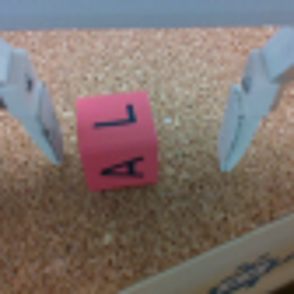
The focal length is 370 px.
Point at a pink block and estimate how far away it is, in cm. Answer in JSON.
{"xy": [117, 134], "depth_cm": 16.5}
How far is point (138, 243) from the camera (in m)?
0.171
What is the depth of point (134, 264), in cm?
16.5
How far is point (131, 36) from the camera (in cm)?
26.2
